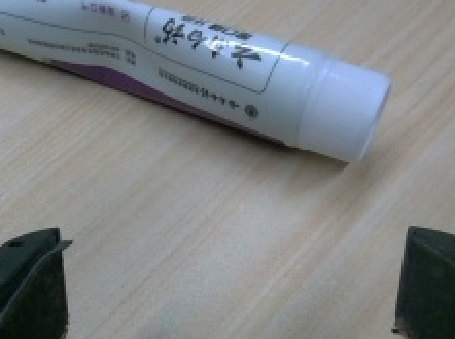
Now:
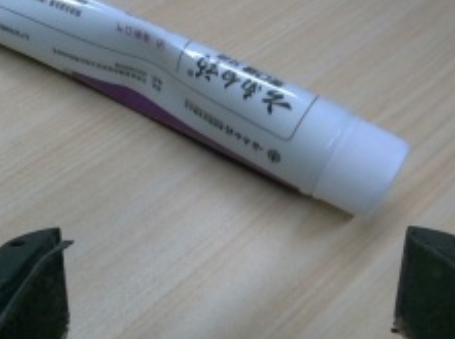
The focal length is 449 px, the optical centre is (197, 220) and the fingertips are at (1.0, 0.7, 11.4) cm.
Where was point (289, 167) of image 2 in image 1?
[268, 121]
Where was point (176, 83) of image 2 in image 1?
[147, 53]
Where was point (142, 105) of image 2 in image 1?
[122, 82]
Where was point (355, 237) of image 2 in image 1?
[350, 184]
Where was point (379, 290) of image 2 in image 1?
[379, 236]
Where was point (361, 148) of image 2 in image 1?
[337, 90]
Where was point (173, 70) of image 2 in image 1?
[142, 40]
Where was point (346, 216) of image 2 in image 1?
[339, 164]
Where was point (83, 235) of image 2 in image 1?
[74, 216]
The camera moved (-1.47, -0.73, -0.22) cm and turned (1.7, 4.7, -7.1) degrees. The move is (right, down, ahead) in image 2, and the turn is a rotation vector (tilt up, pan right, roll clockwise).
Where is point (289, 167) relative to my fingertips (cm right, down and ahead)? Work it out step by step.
Match in image 1: (268, 121)
Lens distortion: small
With the camera's turn undone = (268, 121) rotated by (-1.7, -4.7, 7.1) degrees = (241, 143)
Parallax in x = 241 − 289 = -48 px
Pixels from centre = 241 − 197 = 44 px
Depth = (focal length × move right − pixels from centre × move ahead) / parallax = (449 × (-1.47) − 44 × (-0.22)) / (-48) = (-660.03 − (-9.68)) / (-48) = -650.35 / (-48) = 13.5 cm
Right of the camera = (x − centre x) × depth / focal length = (289 − 197) × 13.5 / 449 = 2.8 cm
Down from the camera = (y − centre y) × depth / focal length = (167 − 220) × 13.5 / 449 = -1.6 cm
From the fingertips = (right, down, depth) − fingertips = (2.8, -1.6, 13.5) − (1.0, 0.7, 11.4) = (1.8, -2.3, 2.1) cm
Between the fingers? no
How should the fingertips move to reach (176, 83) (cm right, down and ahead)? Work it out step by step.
Match in image 1: (147, 53)
Lens distortion: small
With the camera's turn undone = (147, 53) rotated by (-1.7, -4.7, 7.1) degrees = (130, 59)
Parallax in x = 130 − 176 = -46 px
Pixels from centre = 130 − 197 = -67 px
Depth = (focal length × move right − pixels from centre × move ahead) / parallax = (449 × (-1.47) − (-67) × (-0.22)) / (-46) = (-660.03 − 14.74) / (-46) = -674.77 / (-46) = 14.7 cm
Right of the camera = (x − centre x) × depth / focal length = (176 − 197) × 14.7 / 449 = -0.7 cm
Down from the camera = (y − centre y) × depth / focal length = (83 − 220) × 14.7 / 449 = -4.5 cm
From the fingertips = (right, down, depth) − fingertips = (-0.7, -4.5, 14.7) − (1.0, 0.7, 11.4) = (-1.7, -5.2, 3.3) cm
Between the fingers? no
